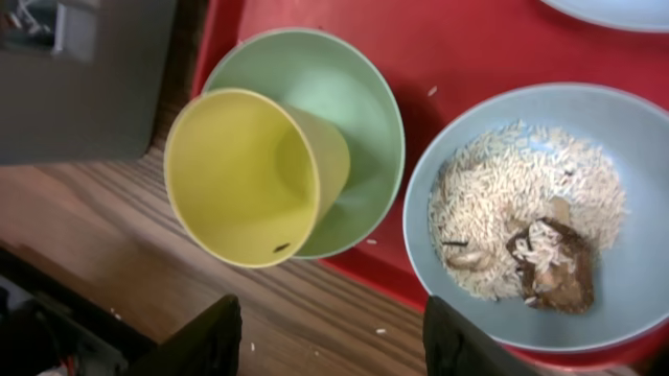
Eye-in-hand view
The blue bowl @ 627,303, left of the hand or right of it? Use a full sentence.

To reach the blue bowl @ 627,303, the hand has to go right.

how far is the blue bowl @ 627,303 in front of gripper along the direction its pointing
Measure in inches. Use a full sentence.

Along the tool axis, the blue bowl @ 627,303 sits beyond the tool tip by 1.8 inches.

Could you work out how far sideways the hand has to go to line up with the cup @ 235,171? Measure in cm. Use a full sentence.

Compared with the fingertips, the cup @ 235,171 sits off to the side by 5.1 centimeters left.

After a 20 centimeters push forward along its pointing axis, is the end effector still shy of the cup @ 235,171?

Nope

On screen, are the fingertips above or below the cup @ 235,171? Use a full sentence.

In the photo, the fingertips are below the cup @ 235,171.

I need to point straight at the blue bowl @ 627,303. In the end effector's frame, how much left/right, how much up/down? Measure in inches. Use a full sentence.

To center the blue bowl @ 627,303 on the tool axis, the gripper moves 5.3 inches right and 1.6 inches down.

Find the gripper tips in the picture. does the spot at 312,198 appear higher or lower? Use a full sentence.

In the picture, the spot at 312,198 appears higher than the gripper tips.

